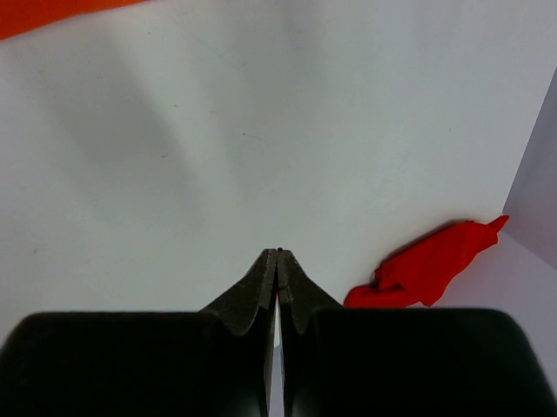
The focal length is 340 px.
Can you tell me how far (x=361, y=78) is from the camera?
309mm

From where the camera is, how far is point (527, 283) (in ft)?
1.99

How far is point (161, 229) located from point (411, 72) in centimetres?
28.1

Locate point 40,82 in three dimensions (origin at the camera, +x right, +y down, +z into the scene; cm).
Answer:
(-14.4, -7.7, 20.7)

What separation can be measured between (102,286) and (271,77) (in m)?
0.25

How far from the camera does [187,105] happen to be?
0.26 m

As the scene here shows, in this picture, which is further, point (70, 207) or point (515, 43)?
point (515, 43)

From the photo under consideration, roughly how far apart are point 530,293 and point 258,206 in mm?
546

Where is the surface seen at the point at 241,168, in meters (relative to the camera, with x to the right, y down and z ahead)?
(-0.031, -0.035, 0.312)

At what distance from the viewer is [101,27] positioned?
0.20m

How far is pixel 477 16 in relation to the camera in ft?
1.06

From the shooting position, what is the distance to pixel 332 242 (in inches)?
17.57

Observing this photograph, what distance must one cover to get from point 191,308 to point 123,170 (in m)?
0.20

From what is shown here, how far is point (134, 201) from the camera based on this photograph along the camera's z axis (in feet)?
0.93

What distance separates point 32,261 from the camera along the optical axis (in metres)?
0.28

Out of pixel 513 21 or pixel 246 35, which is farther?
pixel 513 21

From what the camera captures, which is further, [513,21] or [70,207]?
[513,21]

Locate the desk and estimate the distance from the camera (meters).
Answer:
[261,130], 0.297 meters
